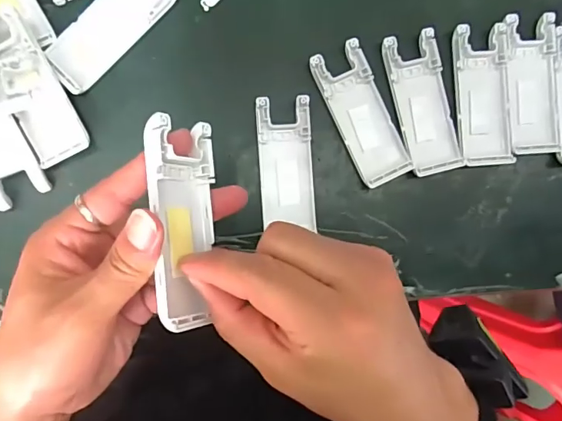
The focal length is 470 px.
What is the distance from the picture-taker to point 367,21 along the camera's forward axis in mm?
351

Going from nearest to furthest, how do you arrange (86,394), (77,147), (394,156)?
(86,394)
(77,147)
(394,156)

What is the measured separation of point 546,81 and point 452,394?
260 mm

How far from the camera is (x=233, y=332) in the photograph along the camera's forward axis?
0.714 feet

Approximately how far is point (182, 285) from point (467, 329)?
0.17m

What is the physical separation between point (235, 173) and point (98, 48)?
5.23 inches

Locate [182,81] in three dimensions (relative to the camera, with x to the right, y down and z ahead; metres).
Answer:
(-0.073, -0.096, 0.343)

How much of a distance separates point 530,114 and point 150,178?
0.30m

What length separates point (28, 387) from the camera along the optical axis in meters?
0.21

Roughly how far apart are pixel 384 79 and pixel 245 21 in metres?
0.11

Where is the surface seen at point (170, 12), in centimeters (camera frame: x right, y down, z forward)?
(-8.0, -14.3, 33.3)

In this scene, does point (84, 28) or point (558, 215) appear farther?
point (558, 215)

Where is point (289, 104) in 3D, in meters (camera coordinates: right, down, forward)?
(0.006, -0.078, 0.342)

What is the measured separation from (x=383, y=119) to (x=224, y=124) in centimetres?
11.9

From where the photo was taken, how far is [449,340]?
285 millimetres

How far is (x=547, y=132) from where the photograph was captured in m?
0.37

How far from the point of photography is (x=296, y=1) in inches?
13.59

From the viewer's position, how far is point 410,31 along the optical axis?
0.35m

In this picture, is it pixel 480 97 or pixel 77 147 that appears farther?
pixel 480 97

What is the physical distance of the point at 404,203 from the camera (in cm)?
36.0

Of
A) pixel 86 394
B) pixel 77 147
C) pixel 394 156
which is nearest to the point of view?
pixel 86 394

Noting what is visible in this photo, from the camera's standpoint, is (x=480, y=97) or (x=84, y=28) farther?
(x=480, y=97)

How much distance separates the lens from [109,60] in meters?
0.33
